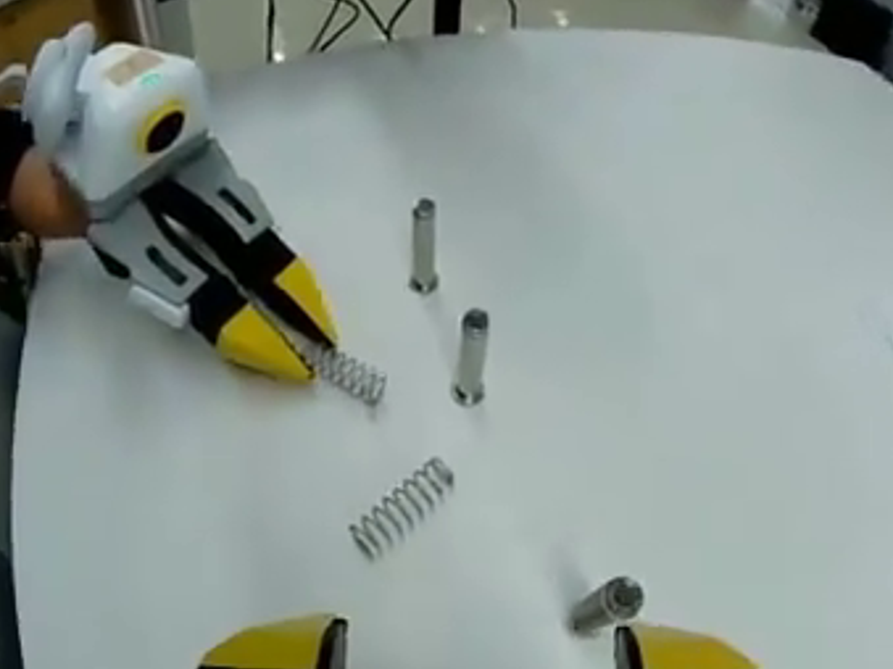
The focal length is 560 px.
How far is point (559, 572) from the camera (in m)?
0.232
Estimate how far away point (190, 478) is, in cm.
24.2
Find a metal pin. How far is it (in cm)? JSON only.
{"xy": [475, 327], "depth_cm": 22.8}
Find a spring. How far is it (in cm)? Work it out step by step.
Location: (385, 525)
Opposite edges: (359, 548), (448, 470)
Span in pixels = sqrt((448 - 359)^2 + (548 - 470)^2) = 118 px
True span: about 5.4 cm
Depth = focal length * true span / span in pixels = 560 * 5.4 / 118 = 25.6 cm
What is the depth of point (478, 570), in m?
0.231
